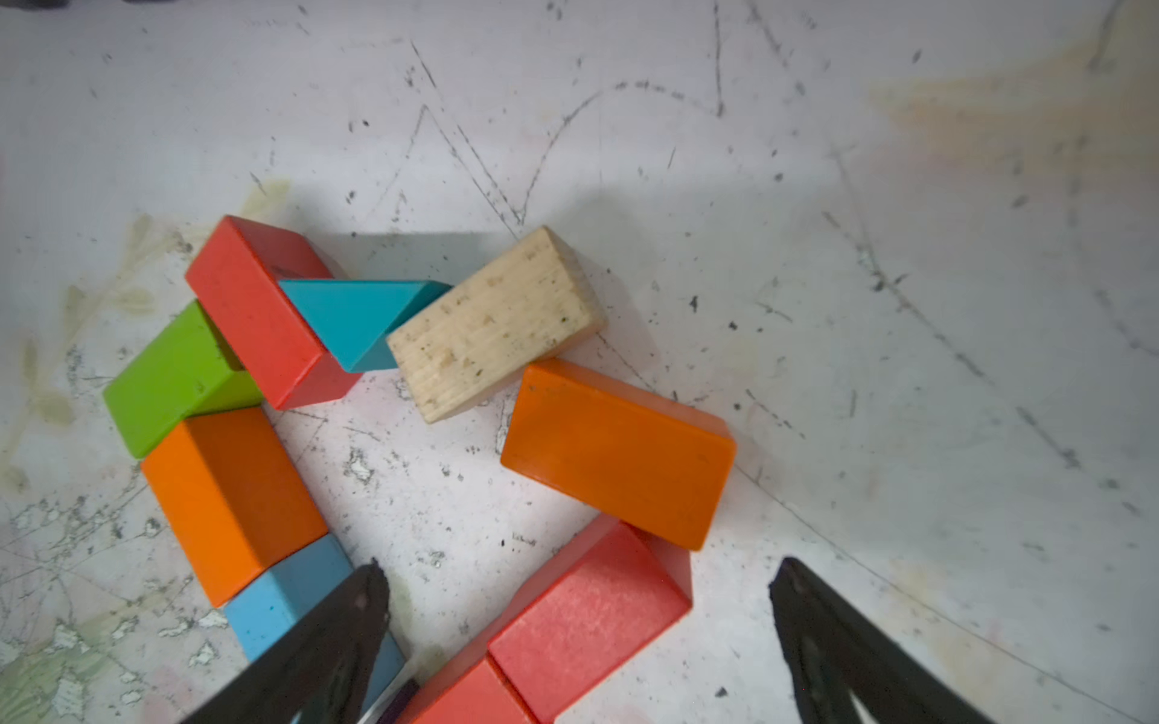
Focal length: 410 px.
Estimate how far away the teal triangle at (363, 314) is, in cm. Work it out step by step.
Physical size ≈ 2.7 cm
Opposite edges: (363, 371), (364, 281)
Apparent size = √((364 - 363)² + (371 - 281)²) = 90 px
Depth = focal length × physical size / apparent size = 410 × 2.7 / 90 = 12.3 cm
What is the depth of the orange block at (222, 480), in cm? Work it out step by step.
Physical size ≈ 5.9 cm
Opposite edges: (188, 418), (270, 566)
Apparent size = √((270 - 188)² + (566 - 418)²) = 169 px
Depth = focal length × physical size / apparent size = 410 × 5.9 / 169 = 14.3 cm
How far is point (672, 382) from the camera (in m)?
0.134
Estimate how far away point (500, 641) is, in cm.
12.4
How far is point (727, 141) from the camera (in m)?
0.127
